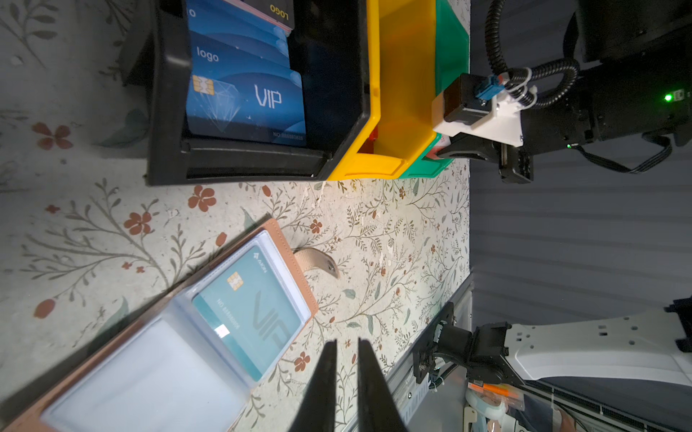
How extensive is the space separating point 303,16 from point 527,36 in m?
0.655

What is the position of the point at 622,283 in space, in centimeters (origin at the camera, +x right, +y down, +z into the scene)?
(60.9, 13.9, 53.4)

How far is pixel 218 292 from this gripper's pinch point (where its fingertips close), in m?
0.110

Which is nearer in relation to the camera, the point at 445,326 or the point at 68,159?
the point at 68,159

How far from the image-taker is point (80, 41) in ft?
0.388

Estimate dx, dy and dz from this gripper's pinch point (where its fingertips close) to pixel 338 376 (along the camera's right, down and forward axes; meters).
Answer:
(-0.007, 0.121, 0.185)

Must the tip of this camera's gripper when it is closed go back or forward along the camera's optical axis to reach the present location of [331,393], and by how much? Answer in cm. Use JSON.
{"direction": "back", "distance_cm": 2.5}

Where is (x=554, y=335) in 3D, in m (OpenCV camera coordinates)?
(0.309, 0.165, 0.359)

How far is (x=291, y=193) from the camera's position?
0.218 metres

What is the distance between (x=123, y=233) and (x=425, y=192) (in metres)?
0.410

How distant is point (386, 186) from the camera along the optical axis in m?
0.339

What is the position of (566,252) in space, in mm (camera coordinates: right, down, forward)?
(532, 81, 585)

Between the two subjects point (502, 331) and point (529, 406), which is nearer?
point (502, 331)

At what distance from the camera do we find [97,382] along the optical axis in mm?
122

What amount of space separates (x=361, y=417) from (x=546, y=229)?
2.367 ft

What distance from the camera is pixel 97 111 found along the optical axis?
0.124 metres

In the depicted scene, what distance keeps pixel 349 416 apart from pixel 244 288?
9.05 inches

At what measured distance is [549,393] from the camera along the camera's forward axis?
2.090ft

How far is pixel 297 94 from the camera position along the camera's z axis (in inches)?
7.56

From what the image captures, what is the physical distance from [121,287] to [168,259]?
25 millimetres

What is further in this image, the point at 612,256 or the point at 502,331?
the point at 612,256

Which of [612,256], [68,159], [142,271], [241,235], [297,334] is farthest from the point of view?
[612,256]

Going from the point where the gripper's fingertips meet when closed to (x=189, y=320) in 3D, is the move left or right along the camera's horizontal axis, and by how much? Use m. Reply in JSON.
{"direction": "left", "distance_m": 0.097}

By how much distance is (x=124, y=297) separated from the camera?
136 millimetres

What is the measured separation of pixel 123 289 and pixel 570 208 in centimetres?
78.3

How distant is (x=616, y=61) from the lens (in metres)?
0.193

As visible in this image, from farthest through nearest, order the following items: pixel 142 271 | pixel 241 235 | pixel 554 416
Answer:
pixel 554 416
pixel 241 235
pixel 142 271
